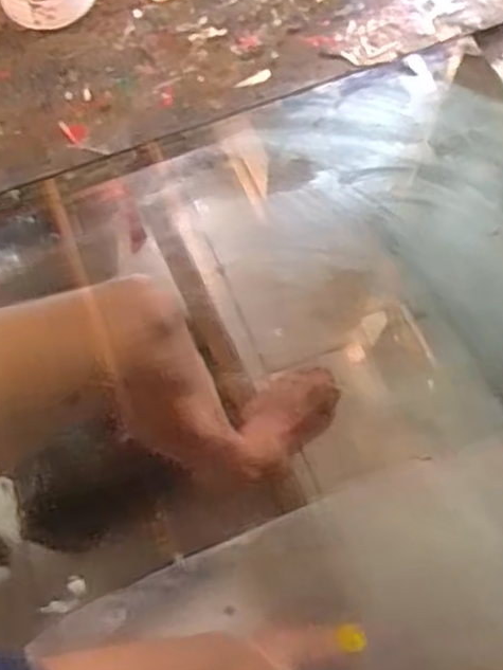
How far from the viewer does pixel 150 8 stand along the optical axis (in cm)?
63.9

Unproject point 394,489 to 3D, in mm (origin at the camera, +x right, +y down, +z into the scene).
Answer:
(83, 89, 485)

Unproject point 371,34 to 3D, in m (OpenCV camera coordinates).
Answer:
(0.099, -0.247, 0.636)

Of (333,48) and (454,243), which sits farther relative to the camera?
(333,48)

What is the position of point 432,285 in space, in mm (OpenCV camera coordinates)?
(121, -35, 543)

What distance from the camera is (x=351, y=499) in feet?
1.570

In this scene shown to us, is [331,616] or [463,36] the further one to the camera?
[463,36]

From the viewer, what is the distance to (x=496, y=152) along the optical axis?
595 millimetres

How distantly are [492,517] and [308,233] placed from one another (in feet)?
0.711

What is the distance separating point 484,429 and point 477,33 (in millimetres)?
334

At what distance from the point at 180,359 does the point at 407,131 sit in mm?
251

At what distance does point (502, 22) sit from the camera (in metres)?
0.650

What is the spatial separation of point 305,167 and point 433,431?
0.214m

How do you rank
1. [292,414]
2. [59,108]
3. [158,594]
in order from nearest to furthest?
1. [158,594]
2. [292,414]
3. [59,108]

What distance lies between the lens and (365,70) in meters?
0.623

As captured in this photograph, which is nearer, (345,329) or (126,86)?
(345,329)

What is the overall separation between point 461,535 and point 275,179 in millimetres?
270

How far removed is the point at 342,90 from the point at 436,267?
6.71 inches

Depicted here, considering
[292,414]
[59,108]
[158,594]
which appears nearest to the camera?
[158,594]

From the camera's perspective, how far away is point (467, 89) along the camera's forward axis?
61.9 centimetres

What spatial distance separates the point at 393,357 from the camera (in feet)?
1.715

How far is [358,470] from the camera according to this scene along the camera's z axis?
492 mm

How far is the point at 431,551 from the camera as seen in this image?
1.571 ft
